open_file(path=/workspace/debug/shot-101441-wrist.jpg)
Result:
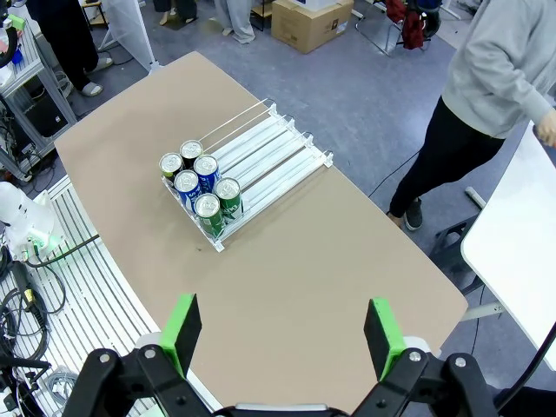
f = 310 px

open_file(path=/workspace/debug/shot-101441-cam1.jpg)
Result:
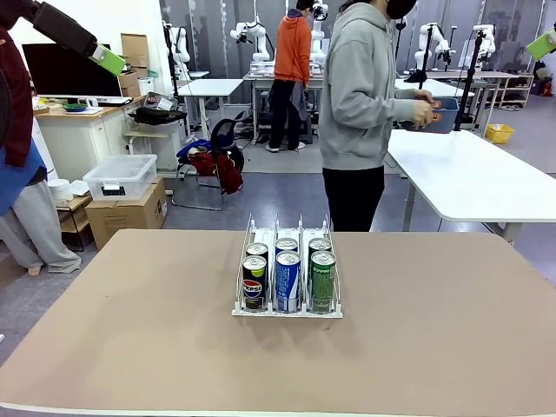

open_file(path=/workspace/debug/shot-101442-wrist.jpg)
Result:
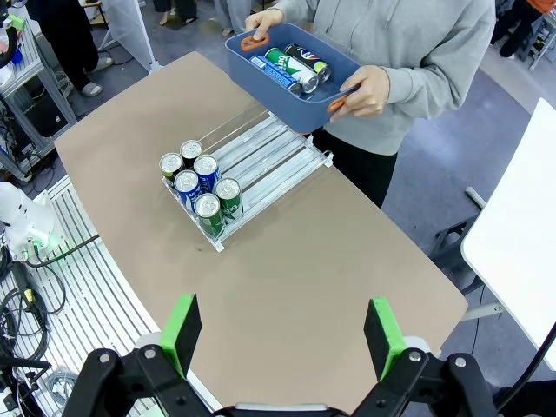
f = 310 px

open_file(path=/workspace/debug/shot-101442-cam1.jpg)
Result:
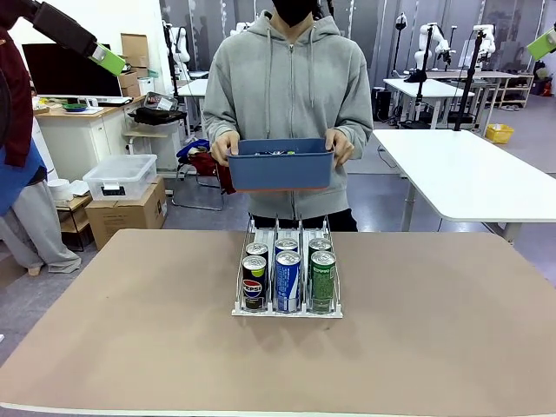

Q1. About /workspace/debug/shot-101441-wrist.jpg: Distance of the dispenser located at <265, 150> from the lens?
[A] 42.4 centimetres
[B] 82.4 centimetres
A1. [B]

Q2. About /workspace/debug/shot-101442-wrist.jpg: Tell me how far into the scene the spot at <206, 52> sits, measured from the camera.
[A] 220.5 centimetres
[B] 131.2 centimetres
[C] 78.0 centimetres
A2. [A]

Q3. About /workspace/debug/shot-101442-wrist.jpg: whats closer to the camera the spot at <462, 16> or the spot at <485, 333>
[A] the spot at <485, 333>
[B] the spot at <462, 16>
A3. [B]

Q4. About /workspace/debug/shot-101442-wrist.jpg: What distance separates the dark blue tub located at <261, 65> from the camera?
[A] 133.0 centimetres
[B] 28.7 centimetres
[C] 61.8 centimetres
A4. [C]

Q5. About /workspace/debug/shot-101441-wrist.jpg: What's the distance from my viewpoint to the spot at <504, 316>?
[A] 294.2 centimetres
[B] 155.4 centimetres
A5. [B]

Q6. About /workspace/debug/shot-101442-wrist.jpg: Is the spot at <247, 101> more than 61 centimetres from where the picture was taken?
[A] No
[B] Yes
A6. [B]

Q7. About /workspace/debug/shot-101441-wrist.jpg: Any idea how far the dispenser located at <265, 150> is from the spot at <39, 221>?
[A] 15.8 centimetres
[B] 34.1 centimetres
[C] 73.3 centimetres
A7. [C]

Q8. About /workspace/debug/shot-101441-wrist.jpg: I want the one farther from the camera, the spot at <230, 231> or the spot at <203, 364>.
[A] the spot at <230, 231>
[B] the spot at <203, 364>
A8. [A]

